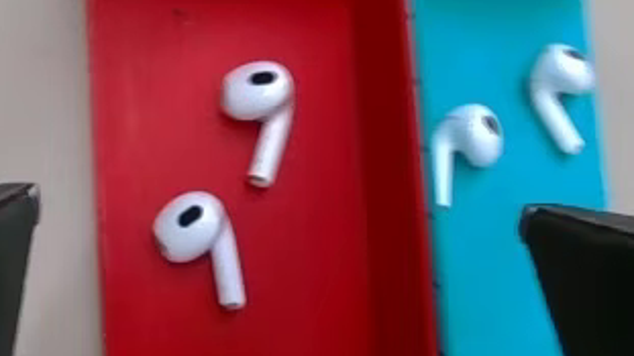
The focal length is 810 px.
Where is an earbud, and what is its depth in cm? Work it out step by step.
Location: (192, 226)
Edges: (180, 262), (236, 243)
Size in pixels = sqrt((236 - 180)^2 + (262 - 243)^2) = 59 px
True size ≈ 1.5 cm
Depth = focal length * true size / size in pixels = 810 * 1.5 / 59 = 20.6 cm
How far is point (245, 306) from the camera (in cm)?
20.8
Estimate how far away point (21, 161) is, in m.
0.20
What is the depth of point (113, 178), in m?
0.20
